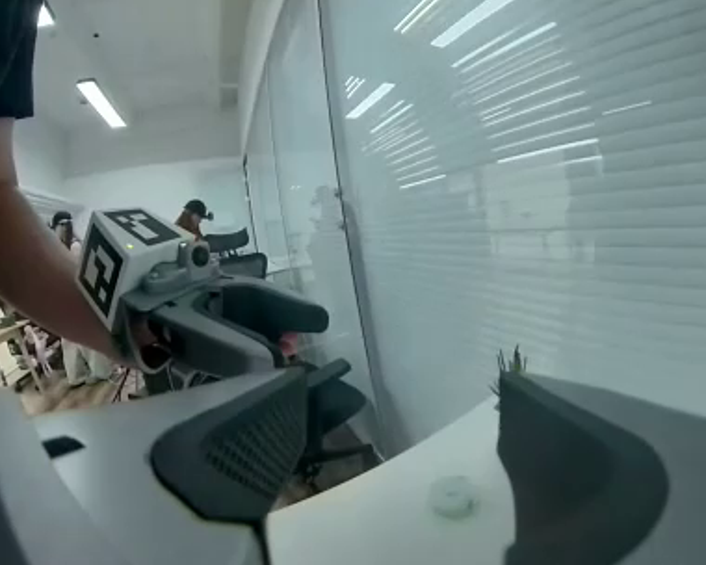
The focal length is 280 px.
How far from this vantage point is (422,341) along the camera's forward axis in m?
0.664

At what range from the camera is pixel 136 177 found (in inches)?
144.13

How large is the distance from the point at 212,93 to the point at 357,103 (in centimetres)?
422.5

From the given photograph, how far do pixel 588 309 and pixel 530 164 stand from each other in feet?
0.703

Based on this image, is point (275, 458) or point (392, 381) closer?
point (275, 458)

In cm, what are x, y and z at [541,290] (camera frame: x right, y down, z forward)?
(27.0, 2.0, 35.3)

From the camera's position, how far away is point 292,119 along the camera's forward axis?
1.228 m

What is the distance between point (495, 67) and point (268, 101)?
192.2 cm

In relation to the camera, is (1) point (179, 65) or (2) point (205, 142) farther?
(2) point (205, 142)

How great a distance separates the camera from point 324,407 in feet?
3.039

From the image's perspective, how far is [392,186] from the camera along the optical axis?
2.029 ft

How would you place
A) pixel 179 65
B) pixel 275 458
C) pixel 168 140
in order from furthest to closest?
pixel 168 140, pixel 179 65, pixel 275 458

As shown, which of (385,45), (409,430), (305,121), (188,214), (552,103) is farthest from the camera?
(188,214)

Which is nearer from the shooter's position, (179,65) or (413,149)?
(413,149)

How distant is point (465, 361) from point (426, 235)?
0.273 metres

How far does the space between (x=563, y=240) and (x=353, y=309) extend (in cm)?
71.3

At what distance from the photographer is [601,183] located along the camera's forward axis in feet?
0.781

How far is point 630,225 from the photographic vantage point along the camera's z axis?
22.1 centimetres

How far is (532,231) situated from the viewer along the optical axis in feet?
1.125

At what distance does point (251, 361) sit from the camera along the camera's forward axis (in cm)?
15.6

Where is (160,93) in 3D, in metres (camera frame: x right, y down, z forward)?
(-2.827, -2.498, 3.080)

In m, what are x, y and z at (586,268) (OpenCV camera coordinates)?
(0.294, -0.008, 0.285)

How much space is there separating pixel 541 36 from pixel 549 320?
0.404 m
